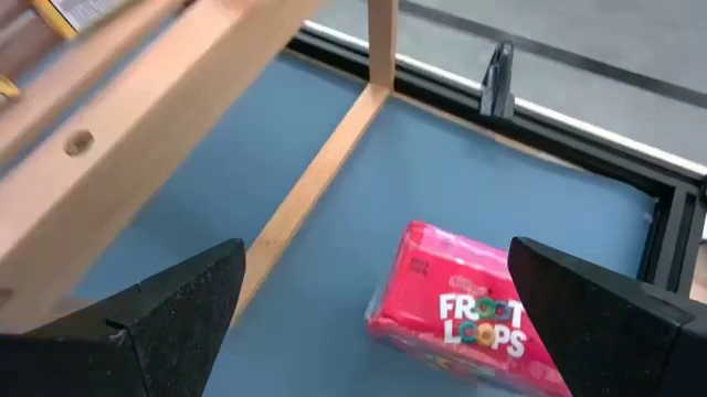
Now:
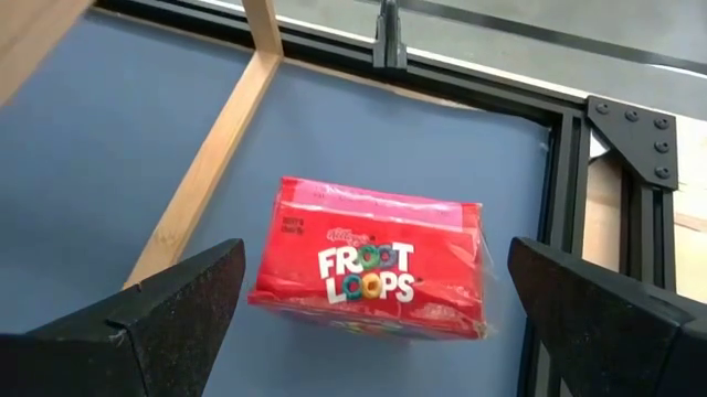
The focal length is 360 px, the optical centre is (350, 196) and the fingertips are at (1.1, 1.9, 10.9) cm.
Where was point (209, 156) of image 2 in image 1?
[315, 174]
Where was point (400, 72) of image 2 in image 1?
[505, 121]
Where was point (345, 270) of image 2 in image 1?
[462, 316]
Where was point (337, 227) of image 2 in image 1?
[459, 275]
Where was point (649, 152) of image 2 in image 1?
out of view
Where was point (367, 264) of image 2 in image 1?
[483, 314]
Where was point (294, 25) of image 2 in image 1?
[408, 64]
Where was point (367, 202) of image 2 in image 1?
[488, 258]
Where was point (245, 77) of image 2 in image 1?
[356, 106]
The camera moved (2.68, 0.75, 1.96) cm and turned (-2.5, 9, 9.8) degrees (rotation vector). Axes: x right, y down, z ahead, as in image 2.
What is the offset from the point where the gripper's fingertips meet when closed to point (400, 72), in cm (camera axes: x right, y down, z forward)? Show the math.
Match in image 1: (505, 121)
Lens distortion: small
With the camera's turn undone = (505, 121) rotated by (2.5, -9, -9.8) degrees = (428, 89)
Disparity in x = 428 - 400 = 28 px
Pixels from centre = 428 - 350 = 78 px
Depth = (focal length * move right - pixels from centre * move ahead) / disparity = (360 * 2.68 - 78 * 1.96) / 28 = (964.8 - 152.88) / 28 = 811.92 / 28 = 29.0 cm
Right of the camera = (x - centre x) * depth / focal length = (400 - 350) * 29.0 / 360 = 4.0 cm
Down from the camera = (y - centre y) * depth / focal length = (72 - 196) * 29.0 / 360 = -10.0 cm
From the fingertips = (right, down, depth) - fingertips = (4.0, -10.0, 29.0) - (1.1, 1.9, 10.9) = (2.9, -11.9, 18.1) cm
If I closed now, would that point be between the fingertips? no
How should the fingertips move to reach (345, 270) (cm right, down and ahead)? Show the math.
Match in image 1: (462, 316)
Lens distortion: small
With the camera's turn undone = (462, 316) rotated by (2.5, -9, -9.8) degrees = (418, 280)
Disparity in x = 418 - 345 = 73 px
Pixels from centre = 418 - 350 = 68 px
Depth = (focal length * move right - pixels from centre * move ahead) / disparity = (360 * 2.68 - 68 * 1.96) / 73 = (964.8 - 133.28) / 73 = 831.52 / 73 = 11.4 cm
Right of the camera = (x - centre x) * depth / focal length = (345 - 350) * 11.4 / 360 = -0.2 cm
Down from the camera = (y - centre y) * depth / focal length = (270 - 196) * 11.4 / 360 = 2.3 cm
From the fingertips = (right, down, depth) - fingertips = (-0.2, 2.3, 11.4) - (1.1, 1.9, 10.9) = (-1.3, 0.4, 0.5) cm
If I closed now, would that point be between the fingertips? yes
